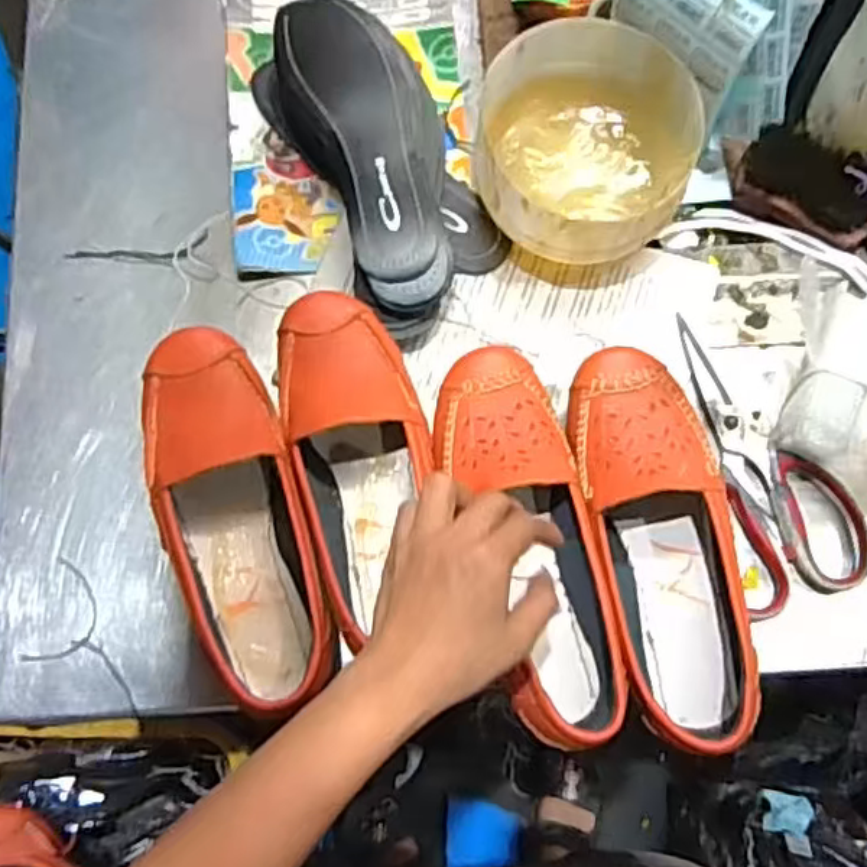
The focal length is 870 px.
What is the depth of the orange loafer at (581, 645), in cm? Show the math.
Endpoints: (472, 351), (594, 747)
True span ≈ 25.6 cm
Span in pixels = √((594 − 472)² + (747 − 351)²) = 414 px
Depth = focal length × true span ÷ span in pixels = 870 × 25.6 ÷ 414 = 53.8 cm
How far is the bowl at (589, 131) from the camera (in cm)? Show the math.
Endpoints: (589, 18), (589, 273)
True span ≈ 17.6 cm
Span in pixels = 273 − 18 = 255 px
Depth = focal length × true span ÷ span in pixels = 870 × 17.6 ÷ 255 = 60.0 cm
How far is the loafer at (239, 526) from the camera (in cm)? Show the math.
Endpoints: (178, 329), (289, 719)
True span ≈ 25.3 cm
Span in pixels = √((289 − 178)² + (719 − 329)²) = 405 px
Depth = focal length × true span ÷ span in pixels = 870 × 25.3 ÷ 405 = 54.3 cm
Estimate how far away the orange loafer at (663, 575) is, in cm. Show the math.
Endpoints: (616, 347), (724, 757)
True span ≈ 26.2 cm
Span in pixels = √((724 − 616)² + (757 − 347)²) = 424 px
Depth = focal length × true span ÷ span in pixels = 870 × 26.2 ÷ 424 = 53.8 cm
